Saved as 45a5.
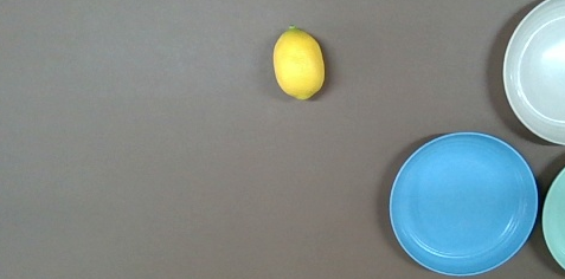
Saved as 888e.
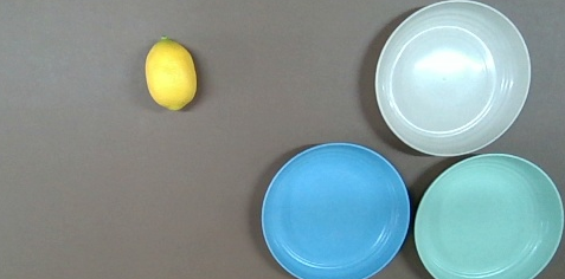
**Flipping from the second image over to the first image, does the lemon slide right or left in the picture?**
Right.

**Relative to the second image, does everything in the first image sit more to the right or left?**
Right.

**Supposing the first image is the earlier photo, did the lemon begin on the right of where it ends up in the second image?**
Yes.

